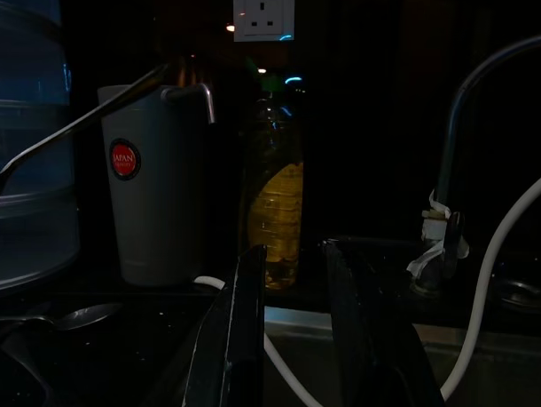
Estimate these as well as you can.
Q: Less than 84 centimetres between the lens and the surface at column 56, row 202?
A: Yes.
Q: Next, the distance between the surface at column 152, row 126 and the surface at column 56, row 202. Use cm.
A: 16.4
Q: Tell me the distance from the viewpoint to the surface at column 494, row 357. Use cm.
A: 37.4
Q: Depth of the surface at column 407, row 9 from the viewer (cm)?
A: 42.6
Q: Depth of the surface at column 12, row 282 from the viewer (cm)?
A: 39.2
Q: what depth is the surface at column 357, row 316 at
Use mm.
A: 76
